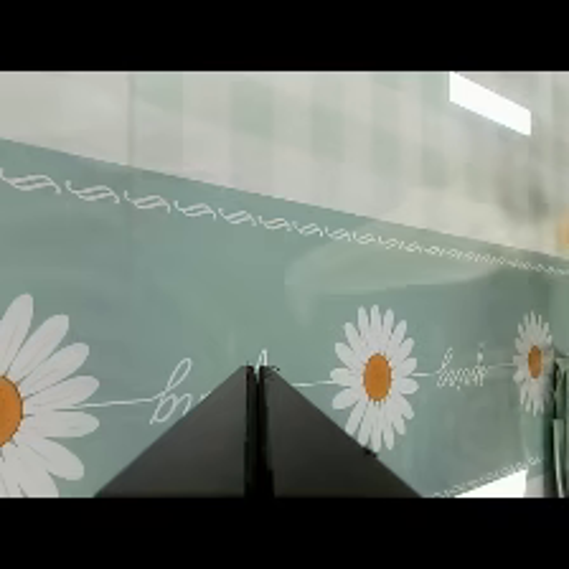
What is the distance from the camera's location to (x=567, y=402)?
0.737m

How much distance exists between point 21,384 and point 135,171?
13.3cm

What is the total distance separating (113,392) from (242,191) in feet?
0.517

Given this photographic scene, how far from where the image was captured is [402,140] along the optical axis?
54.0 cm

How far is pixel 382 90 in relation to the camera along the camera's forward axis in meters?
0.520

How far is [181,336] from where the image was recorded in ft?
1.192

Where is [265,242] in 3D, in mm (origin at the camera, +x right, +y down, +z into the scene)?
(0, -35, 417)

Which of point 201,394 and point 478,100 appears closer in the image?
point 201,394

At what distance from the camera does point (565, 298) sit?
78.7 centimetres

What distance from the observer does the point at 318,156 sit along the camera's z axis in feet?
1.508

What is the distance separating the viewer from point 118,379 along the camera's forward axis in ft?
1.091

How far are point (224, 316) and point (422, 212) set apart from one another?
25.7cm

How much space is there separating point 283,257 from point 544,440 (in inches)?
18.77

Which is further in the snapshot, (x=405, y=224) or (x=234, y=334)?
(x=405, y=224)

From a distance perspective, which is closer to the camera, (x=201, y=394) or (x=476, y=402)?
(x=201, y=394)

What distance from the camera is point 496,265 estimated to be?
0.659 metres

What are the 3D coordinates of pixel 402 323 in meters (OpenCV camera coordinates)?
(0.119, 0.026, 0.527)

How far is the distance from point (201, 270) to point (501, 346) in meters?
0.410

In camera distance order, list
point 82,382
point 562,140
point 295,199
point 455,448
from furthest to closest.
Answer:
point 562,140 > point 455,448 > point 295,199 > point 82,382

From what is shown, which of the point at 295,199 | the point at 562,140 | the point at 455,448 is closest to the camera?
the point at 295,199

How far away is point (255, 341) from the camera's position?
0.404 meters

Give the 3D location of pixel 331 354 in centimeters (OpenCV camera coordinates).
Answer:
(5.0, 4.5, 45.8)

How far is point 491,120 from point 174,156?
0.434 m
